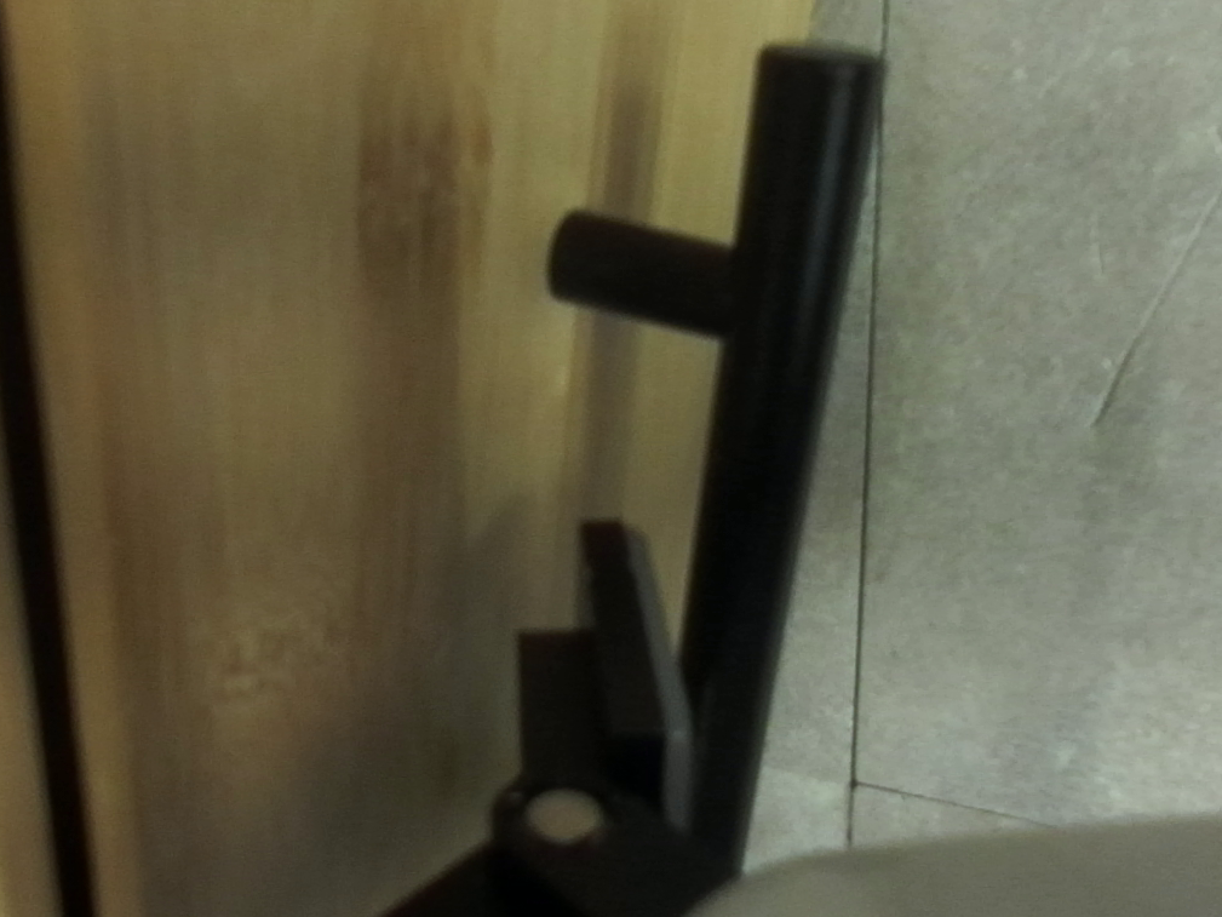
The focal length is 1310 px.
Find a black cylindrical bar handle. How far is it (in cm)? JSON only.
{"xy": [814, 82], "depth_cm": 11.5}
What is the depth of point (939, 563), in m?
0.230
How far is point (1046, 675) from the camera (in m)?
0.228
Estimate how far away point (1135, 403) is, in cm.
20.4
